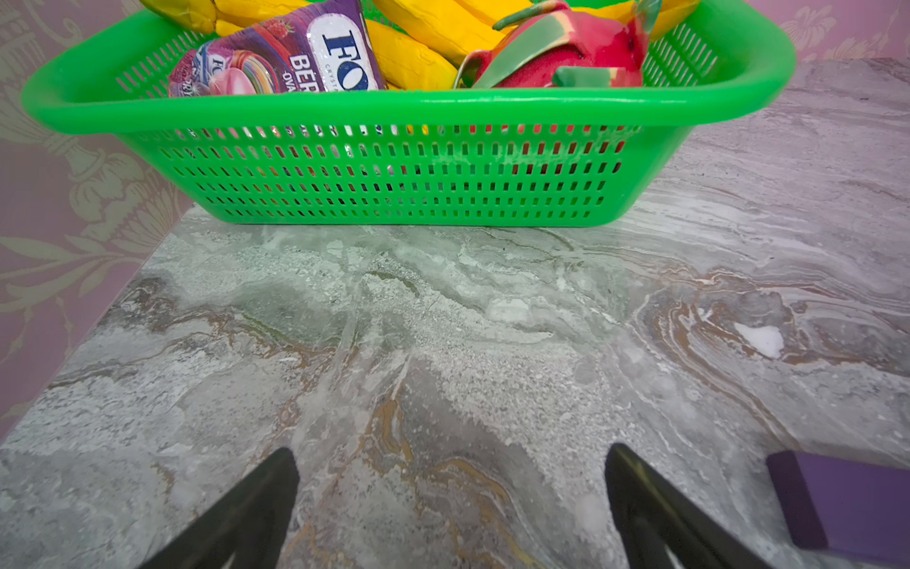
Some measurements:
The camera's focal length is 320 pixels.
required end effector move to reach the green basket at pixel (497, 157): right 23mm / up 67mm / forward 104mm
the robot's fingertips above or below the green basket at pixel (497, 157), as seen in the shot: below
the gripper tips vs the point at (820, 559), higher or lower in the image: higher
